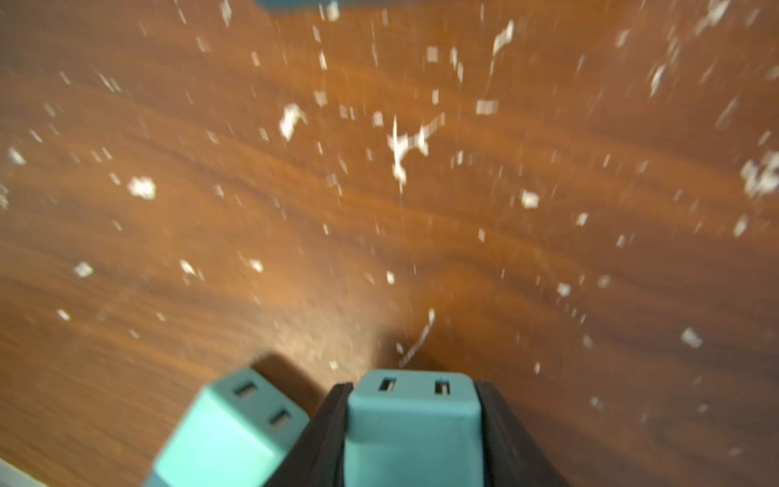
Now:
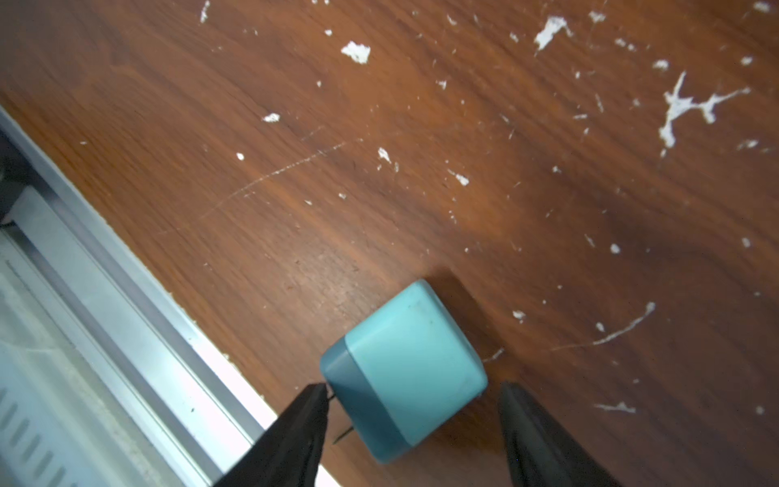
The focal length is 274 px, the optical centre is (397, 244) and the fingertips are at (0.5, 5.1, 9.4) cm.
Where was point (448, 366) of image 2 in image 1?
[243, 452]
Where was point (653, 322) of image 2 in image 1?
[437, 327]
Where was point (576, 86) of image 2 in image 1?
[321, 158]
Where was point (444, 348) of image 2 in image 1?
[235, 437]
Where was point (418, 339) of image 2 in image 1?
[212, 439]
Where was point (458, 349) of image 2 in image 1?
[247, 434]
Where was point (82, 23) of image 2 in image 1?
out of view
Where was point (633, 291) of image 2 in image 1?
[415, 308]
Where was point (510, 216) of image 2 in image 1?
[303, 282]
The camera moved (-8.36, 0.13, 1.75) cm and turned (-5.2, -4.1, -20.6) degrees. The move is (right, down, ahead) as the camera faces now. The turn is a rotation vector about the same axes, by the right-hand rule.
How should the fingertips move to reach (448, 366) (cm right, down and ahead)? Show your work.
Same point in image 1: (243, 452)
Lens distortion: small
Corrected for the turn = (243, 452) rotated by (5.2, 4.1, 20.6) degrees = (222, 352)
Parallax in x = 222 - 448 = -226 px
Pixels from centre = 222 - 397 = -175 px
Depth = (focal length * move right - pixels from centre * move ahead) / parallax = (274 * (-8.36) - (-175) * 1.75) / (-226) = (-2290.64 - (-306.25)) / (-226) = -1984.39 / (-226) = 8.8 cm
Right of the camera ~ 1.6 cm
Down from the camera ~ 3.6 cm
From the fingertips = (right, down, depth) - fingertips = (1.6, 3.6, 8.8) - (0.5, 5.1, 9.4) = (1.1, -1.5, -0.6) cm
Would closing now pinch that exact spot? maybe
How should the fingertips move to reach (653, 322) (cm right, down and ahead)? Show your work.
Same point in image 1: (437, 327)
Lens distortion: small
Corrected for the turn = (437, 327) rotated by (5.2, 4.1, 20.6) degrees = (429, 314)
Parallax in x = 429 - 653 = -224 px
Pixels from centre = 429 - 397 = 32 px
Depth = (focal length * move right - pixels from centre * move ahead) / parallax = (274 * (-8.36) - 32 * 1.75) / (-224) = (-2290.64 - 56) / (-224) = -2346.64 / (-224) = 10.5 cm
Right of the camera ~ 9.8 cm
Down from the camera ~ 2.8 cm
From the fingertips = (right, down, depth) - fingertips = (9.8, 2.8, 10.5) - (0.5, 5.1, 9.4) = (9.3, -2.3, 1.1) cm
Would closing now pinch that exact spot? no
